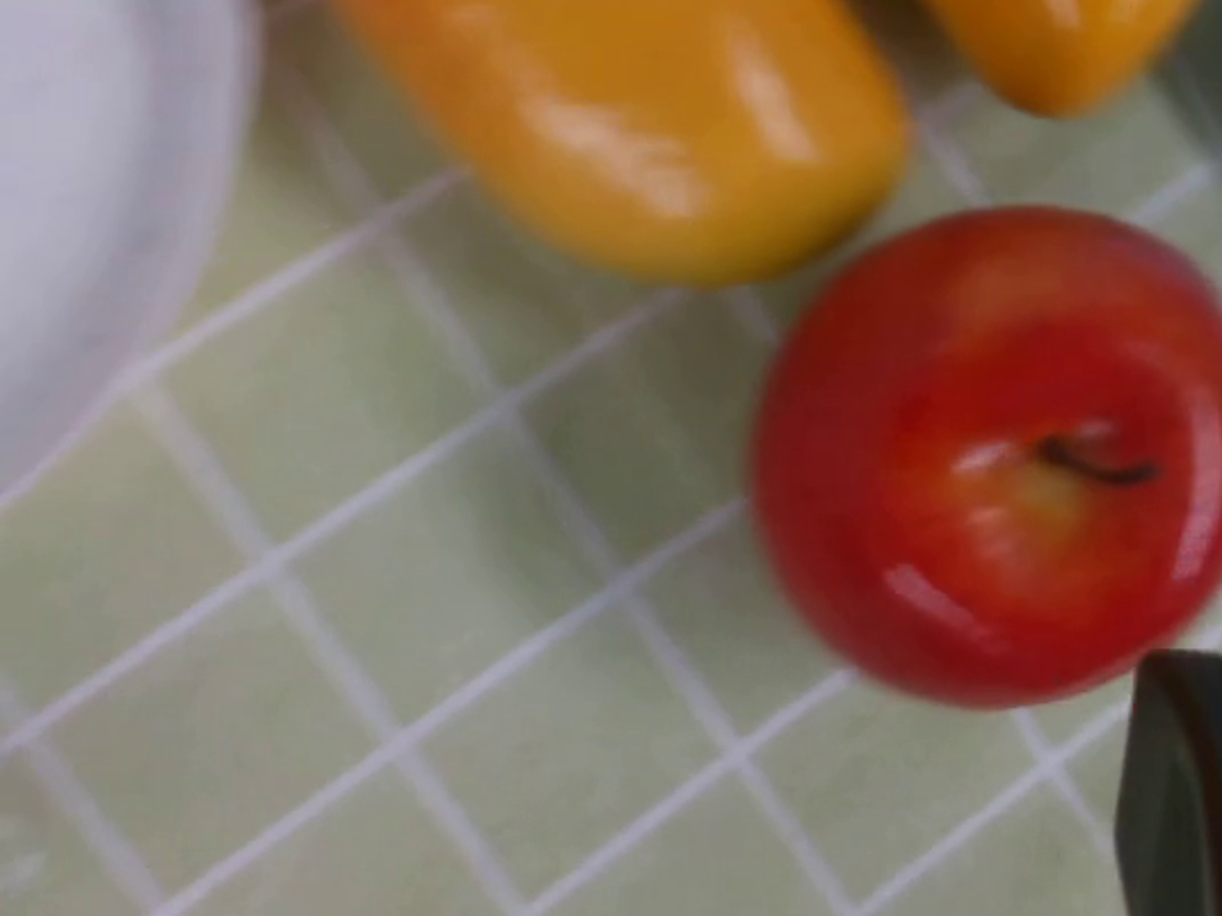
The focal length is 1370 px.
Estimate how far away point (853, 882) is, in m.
0.260
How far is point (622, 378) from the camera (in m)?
0.252
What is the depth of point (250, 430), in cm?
24.2
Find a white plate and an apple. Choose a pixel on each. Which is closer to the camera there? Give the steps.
White plate: at (129, 46), depth ≈ 23.6 cm
Apple: at (1008, 458), depth ≈ 20.0 cm
Compare the depths: 20.0 < 23.6
Closer: apple
